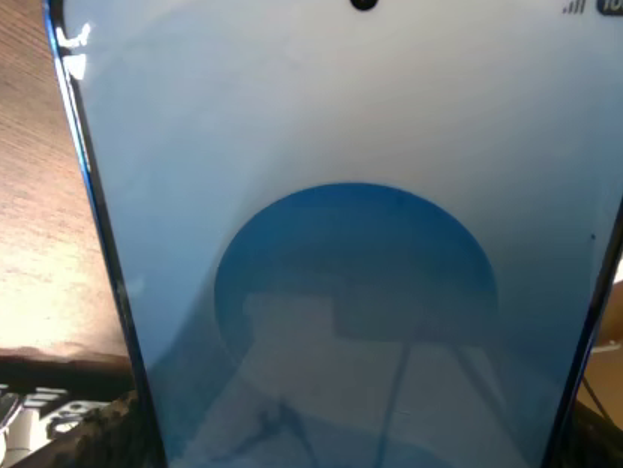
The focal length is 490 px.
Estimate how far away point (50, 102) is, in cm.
20.0
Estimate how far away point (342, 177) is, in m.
0.064
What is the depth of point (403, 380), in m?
0.078
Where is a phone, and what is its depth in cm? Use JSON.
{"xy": [367, 141], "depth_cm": 6.2}
